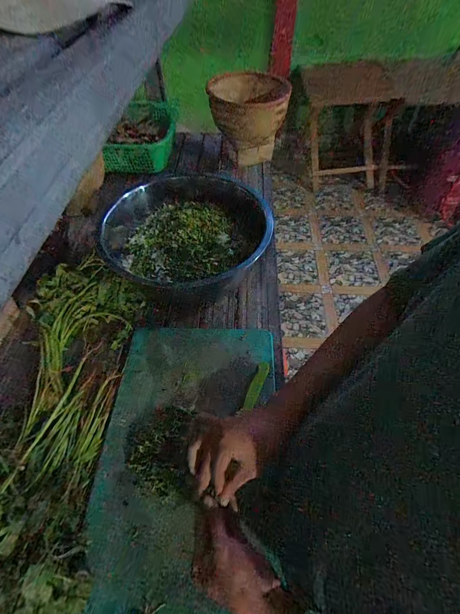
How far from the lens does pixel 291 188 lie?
7.934 ft

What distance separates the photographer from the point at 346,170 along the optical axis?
2.40 meters

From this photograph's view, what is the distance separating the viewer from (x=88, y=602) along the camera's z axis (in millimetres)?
372

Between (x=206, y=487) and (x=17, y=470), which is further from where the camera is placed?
(x=17, y=470)

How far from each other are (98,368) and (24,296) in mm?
239

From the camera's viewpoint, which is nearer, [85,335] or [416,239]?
[85,335]

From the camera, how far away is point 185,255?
656mm

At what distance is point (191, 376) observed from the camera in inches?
22.32

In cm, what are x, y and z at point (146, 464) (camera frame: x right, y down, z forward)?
(-13.3, 24.8, 45.8)

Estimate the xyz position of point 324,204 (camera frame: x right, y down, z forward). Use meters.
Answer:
(0.777, -0.841, 2.375)

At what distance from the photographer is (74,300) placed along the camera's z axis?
64.4cm

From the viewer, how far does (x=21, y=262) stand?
0.21 metres

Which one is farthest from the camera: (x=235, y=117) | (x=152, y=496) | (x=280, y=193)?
(x=280, y=193)

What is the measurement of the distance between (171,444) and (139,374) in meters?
0.17

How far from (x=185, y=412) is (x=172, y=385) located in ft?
0.21

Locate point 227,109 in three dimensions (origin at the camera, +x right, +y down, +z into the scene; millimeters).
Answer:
(-7, -579, 851)

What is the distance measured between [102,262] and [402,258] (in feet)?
6.48

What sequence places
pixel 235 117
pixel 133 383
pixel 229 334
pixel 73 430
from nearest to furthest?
pixel 73 430
pixel 133 383
pixel 229 334
pixel 235 117

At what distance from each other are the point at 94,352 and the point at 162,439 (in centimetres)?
24.5

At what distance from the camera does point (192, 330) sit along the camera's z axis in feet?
2.08

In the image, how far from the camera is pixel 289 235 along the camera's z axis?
2.11 m

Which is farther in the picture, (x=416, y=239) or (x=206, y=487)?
(x=416, y=239)

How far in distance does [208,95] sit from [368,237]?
1.65m
